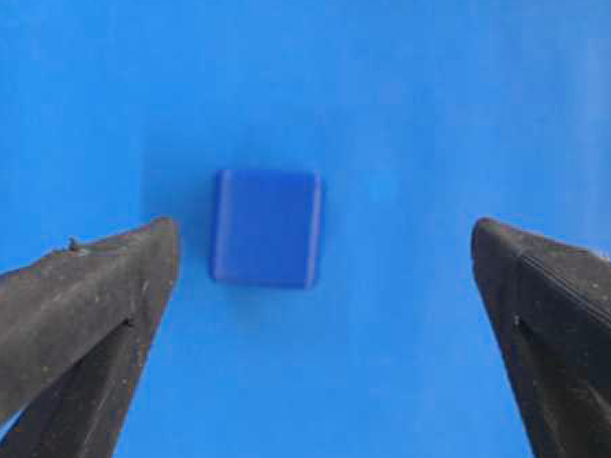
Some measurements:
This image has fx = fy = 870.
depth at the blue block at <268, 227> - 30.0 cm
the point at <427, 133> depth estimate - 34.0 cm
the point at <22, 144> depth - 33.4 cm
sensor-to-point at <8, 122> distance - 33.3 cm
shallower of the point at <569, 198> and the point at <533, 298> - the point at <533, 298>
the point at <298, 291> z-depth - 34.3 cm
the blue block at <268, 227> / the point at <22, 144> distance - 10.7 cm
